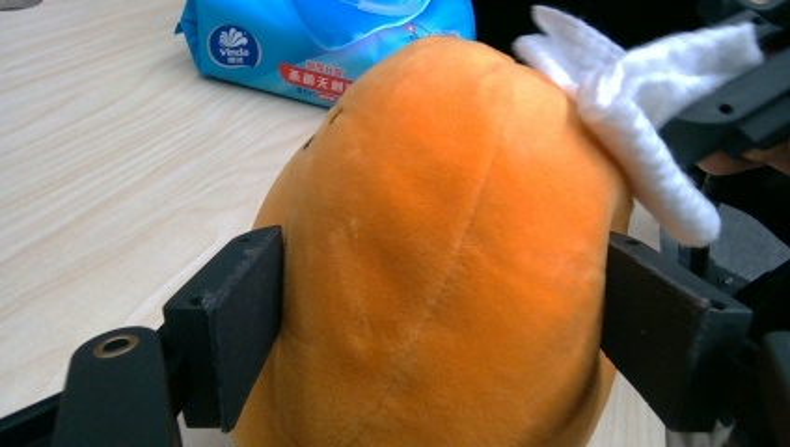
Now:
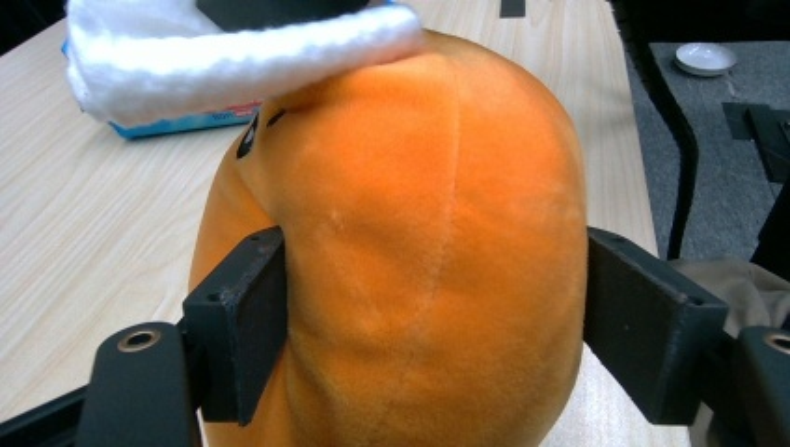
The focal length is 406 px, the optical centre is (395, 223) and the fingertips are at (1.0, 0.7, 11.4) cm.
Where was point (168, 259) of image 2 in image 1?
[225, 205]
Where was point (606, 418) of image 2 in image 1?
out of view
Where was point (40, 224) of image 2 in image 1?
[95, 122]
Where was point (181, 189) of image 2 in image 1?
[248, 143]
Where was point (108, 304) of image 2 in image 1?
[157, 227]
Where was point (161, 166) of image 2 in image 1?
[231, 114]
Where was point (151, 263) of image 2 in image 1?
[207, 203]
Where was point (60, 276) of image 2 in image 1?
[109, 182]
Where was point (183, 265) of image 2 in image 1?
[241, 217]
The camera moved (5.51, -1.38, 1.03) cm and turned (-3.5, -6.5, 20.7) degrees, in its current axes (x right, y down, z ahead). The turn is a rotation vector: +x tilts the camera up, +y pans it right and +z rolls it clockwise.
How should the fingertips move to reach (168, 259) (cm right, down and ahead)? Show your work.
Match in image 1: (225, 205)
Lens distortion: small
Without the rotation = (225, 205) rotated by (3.5, 6.5, -20.7) degrees = (276, 233)
Disparity in x = 276 - 168 = 108 px
Pixels from centre = 276 - 395 = -119 px
Depth = (focal length · move right - pixels from centre · move ahead) / disparity = (406 · 5.51 - (-119) · 1.03) / 108 = (2237.06 - (-122.57)) / 108 = 2359.63 / 108 = 21.8 cm
Right of the camera = (x - centre x) · depth / focal length = (168 - 395) · 21.8 / 406 = -12.2 cm
Down from the camera = (y - centre y) · depth / focal length = (259 - 223) · 21.8 / 406 = 1.9 cm
Offset = (right, down, depth) - fingertips = (-12.2, 1.9, 21.8) - (1.0, 0.7, 11.4) = (-13.2, 1.2, 10.4) cm
If I closed now, would that point be between the fingertips? no
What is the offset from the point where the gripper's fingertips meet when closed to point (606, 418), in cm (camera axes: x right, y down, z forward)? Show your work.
Match in image 1: out of view, so can't triangulate
Depth ≈ 14.4 cm
Right of the camera = (x - centre x) · depth / focal length = (606 - 395) · 14.4 / 406 = 7.5 cm
Down from the camera = (y - centre y) · depth / focal length = (418 - 223) · 14.4 / 406 = 6.9 cm
Offset = (right, down, depth) - fingertips = (7.5, 6.9, 14.4) - (1.0, 0.7, 11.4) = (6.5, 6.2, 3.0) cm
If I closed now, would that point be between the fingertips? no
